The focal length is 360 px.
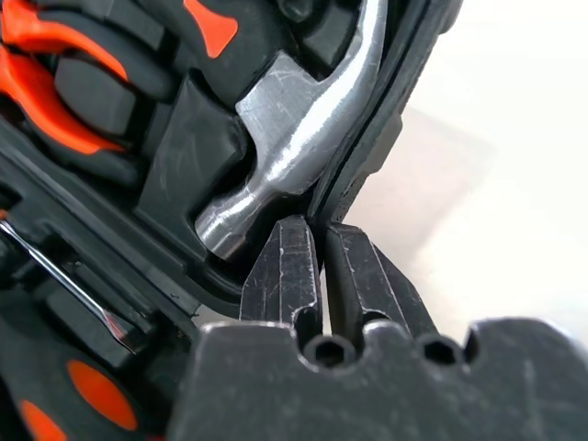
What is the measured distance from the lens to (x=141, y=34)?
0.128 metres

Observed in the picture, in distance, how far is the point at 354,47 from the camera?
9.2cm

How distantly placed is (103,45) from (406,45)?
10.7 cm

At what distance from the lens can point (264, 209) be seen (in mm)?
115

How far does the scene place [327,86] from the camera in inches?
3.83

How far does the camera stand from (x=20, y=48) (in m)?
0.156

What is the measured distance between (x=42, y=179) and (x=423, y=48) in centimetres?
15.2

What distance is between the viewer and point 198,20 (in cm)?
10.7

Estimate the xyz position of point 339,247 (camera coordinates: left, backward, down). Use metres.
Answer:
(-0.011, -0.083, 0.006)

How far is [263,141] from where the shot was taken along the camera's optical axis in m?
0.108

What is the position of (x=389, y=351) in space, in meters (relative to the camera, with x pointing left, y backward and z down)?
(-0.014, -0.050, 0.018)

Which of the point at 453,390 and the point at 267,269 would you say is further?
the point at 267,269

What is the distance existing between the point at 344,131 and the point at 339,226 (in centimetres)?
2.5

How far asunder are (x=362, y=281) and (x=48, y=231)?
0.139 meters

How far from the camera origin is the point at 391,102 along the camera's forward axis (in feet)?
0.284

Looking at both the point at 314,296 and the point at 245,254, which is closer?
the point at 314,296

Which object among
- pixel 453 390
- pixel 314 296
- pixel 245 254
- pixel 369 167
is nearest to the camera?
pixel 453 390

